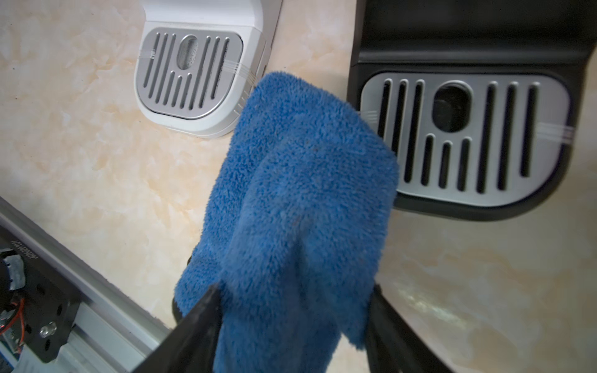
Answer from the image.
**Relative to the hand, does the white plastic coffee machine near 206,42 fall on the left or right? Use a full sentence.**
Aligning the TCP with the white plastic coffee machine near 206,42 requires a shift to the left.

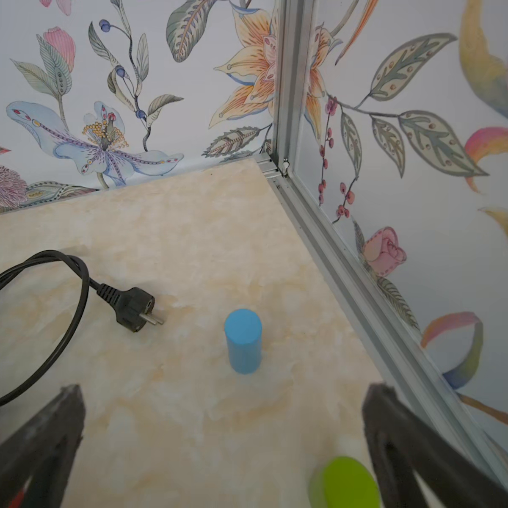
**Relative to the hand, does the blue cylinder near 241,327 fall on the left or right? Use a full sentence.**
Aligning the TCP with the blue cylinder near 241,327 requires a shift to the right.

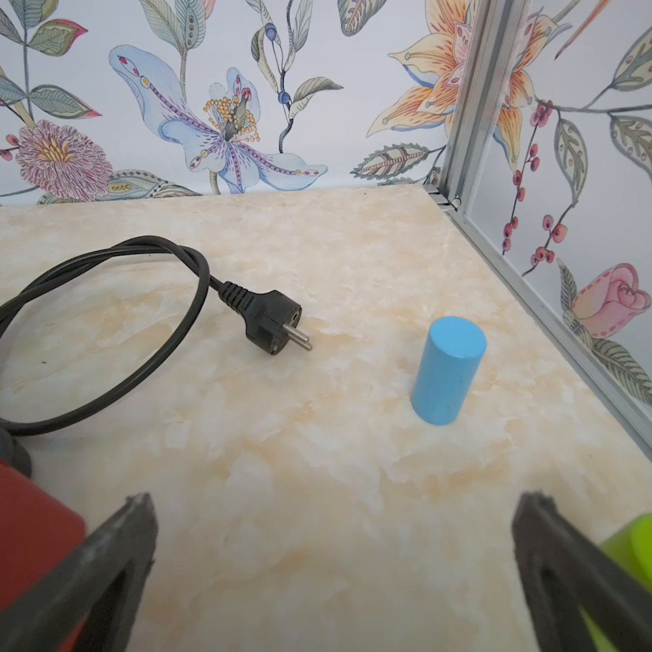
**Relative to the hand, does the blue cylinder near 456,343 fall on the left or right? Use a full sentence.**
Aligning the TCP with the blue cylinder near 456,343 requires a shift to the right.

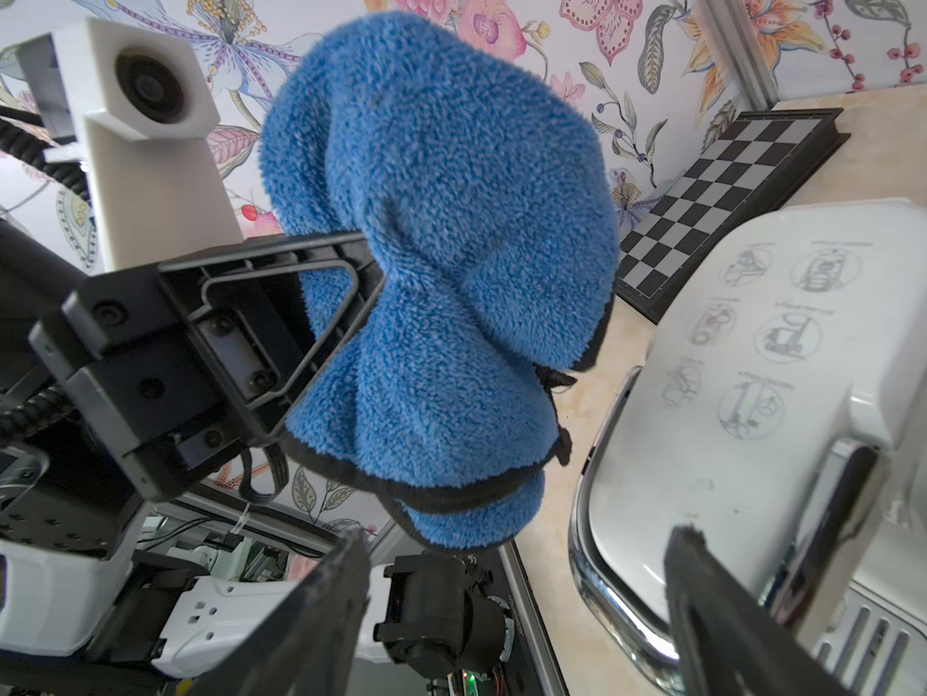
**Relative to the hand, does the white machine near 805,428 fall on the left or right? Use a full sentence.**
Aligning the TCP with the white machine near 805,428 requires a shift to the right.

